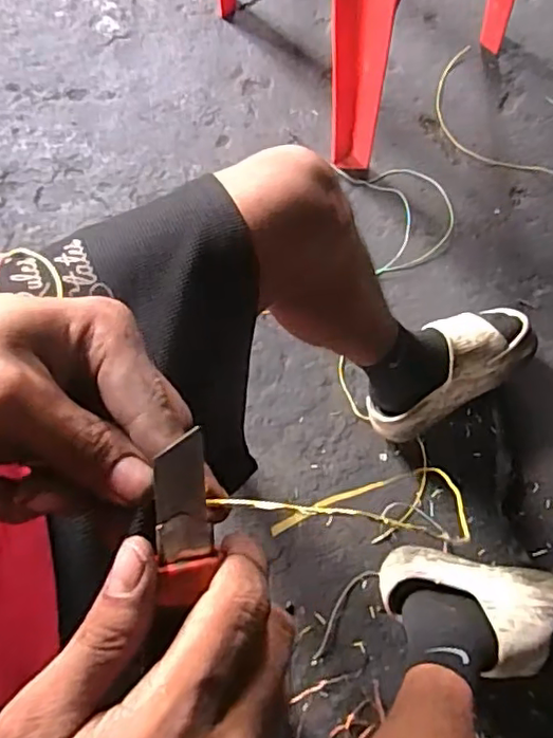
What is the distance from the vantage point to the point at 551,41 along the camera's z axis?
984 mm

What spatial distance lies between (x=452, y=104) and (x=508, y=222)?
0.791 ft

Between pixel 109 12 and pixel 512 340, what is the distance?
2.996 feet

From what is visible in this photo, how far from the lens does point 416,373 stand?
81.3 centimetres

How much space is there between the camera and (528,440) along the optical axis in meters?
0.87

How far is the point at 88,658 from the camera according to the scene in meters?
0.22

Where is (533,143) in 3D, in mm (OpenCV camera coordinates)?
(438, -387, 958)

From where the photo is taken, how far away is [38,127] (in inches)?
41.54

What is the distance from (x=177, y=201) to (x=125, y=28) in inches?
31.75

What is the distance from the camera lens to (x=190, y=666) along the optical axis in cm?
21.0

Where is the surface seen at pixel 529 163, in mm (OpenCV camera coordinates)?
(426, -349, 952)

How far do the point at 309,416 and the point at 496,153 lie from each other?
0.54 meters

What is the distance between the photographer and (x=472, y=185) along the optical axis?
3.164 feet

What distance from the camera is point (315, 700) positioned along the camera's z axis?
84.2 cm

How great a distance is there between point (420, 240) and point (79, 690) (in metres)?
0.86

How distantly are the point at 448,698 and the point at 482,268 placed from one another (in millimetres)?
595

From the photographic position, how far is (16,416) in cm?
22.1

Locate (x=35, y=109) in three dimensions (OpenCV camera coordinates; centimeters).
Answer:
(-40.5, -45.5, 106.5)
